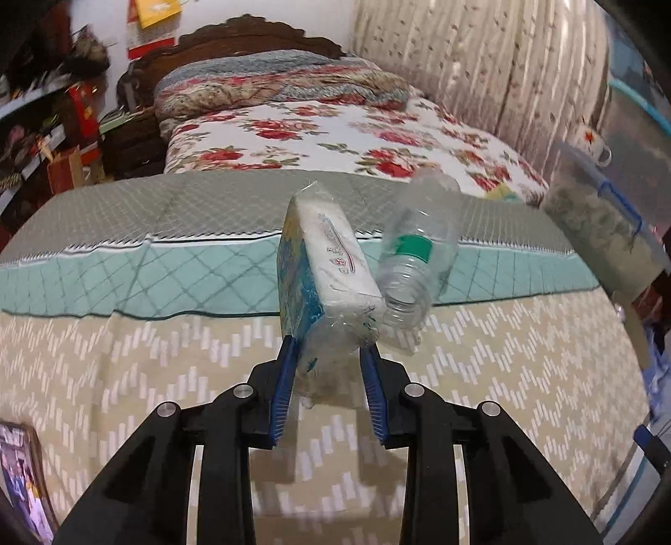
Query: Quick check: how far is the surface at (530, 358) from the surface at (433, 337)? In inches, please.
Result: ~4.3 inches
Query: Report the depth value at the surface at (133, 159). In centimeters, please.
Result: ~105.6 centimeters
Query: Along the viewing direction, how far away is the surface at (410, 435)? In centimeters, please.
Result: ~6.2 centimeters
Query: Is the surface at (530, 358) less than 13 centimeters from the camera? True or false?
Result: false
